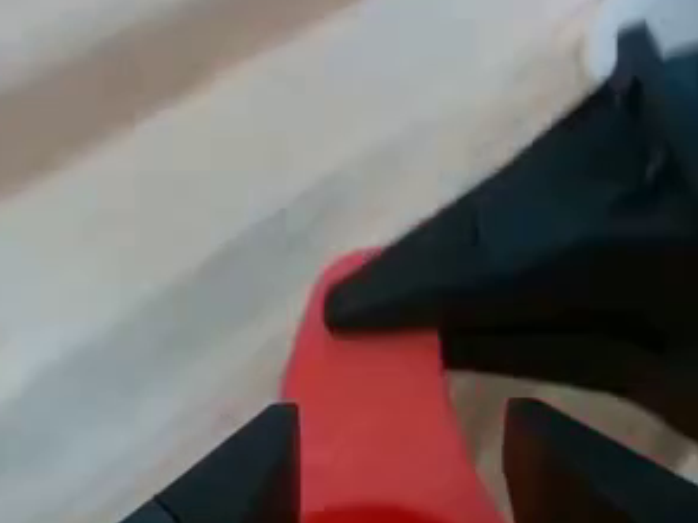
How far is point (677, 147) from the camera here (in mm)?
140

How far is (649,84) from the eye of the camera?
152mm

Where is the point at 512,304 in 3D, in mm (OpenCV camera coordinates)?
(33, 9, 155)

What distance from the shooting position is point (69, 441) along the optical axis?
18.8 centimetres

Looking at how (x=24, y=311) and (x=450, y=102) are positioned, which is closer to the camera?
(x=24, y=311)

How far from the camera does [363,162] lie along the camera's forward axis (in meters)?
0.254

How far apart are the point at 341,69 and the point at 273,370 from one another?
4.43 inches

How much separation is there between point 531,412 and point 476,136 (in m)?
0.190

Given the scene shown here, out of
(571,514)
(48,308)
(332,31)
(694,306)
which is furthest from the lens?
(332,31)

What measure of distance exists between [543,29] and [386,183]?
0.367ft

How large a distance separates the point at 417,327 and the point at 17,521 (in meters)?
0.104

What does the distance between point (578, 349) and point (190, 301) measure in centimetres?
10.8

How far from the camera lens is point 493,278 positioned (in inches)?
6.03

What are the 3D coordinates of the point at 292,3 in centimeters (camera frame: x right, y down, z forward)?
(-2.0, -9.1, 27.5)

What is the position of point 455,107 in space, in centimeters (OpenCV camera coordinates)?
(3.8, -5.5, 28.0)

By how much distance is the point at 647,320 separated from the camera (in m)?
0.153

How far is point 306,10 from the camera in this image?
0.276 m

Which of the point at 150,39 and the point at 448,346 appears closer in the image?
the point at 448,346

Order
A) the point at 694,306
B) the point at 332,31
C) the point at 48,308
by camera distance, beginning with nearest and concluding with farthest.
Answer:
the point at 694,306 → the point at 48,308 → the point at 332,31

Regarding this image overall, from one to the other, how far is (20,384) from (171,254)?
55mm

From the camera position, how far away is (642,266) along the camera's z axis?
0.471 ft

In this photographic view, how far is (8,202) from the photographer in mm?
209
